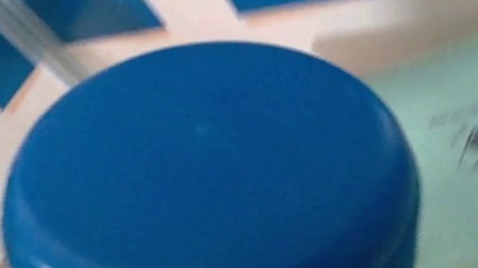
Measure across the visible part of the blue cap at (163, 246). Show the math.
Physical span ≈ 4.4 cm
Opposite edges: (7, 246), (413, 246)
Span in pixels = 413 - 7 = 406 px
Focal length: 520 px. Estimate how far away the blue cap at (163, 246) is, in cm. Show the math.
Distance = focal length · physical span / span in pixels = 520 · 4.4 / 406 = 5.6 cm
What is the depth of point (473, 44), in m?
0.462
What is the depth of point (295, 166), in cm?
5.9
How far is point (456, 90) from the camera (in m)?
0.443
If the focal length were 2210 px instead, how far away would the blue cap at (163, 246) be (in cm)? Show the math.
Distance = focal length · physical span / span in pixels = 2210 · 4.4 / 406 = 24.0 cm
